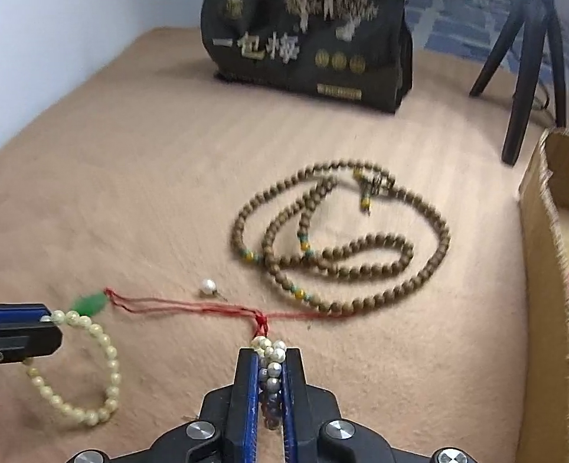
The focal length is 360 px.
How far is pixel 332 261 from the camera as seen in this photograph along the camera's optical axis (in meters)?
0.215

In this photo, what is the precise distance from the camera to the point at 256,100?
1.200ft

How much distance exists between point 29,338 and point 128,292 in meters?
0.083

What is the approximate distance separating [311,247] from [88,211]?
7.37 inches

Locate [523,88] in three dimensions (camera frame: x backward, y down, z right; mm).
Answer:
(-253, -131, 211)

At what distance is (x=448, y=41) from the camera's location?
1.731ft

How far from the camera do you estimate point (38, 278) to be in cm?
22.9

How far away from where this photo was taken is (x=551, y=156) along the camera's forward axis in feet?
0.680

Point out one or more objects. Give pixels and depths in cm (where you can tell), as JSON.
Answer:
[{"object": "black bag", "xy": [306, 32], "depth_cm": 32.5}, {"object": "tripod", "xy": [530, 49], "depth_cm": 23.3}, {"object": "white pearl necklace", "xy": [270, 348]}, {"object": "brown bead necklace", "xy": [335, 244]}]

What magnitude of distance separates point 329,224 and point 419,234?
0.060 meters

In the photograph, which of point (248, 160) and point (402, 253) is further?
point (248, 160)

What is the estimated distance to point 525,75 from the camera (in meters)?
0.247

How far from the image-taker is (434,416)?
14.8 cm

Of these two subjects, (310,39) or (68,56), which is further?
(68,56)

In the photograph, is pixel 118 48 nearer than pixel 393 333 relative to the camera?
No

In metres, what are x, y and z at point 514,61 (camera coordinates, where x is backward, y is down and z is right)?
(-0.476, -0.296, 0.389)

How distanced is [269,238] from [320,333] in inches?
2.66

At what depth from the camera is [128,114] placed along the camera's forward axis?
1.247ft
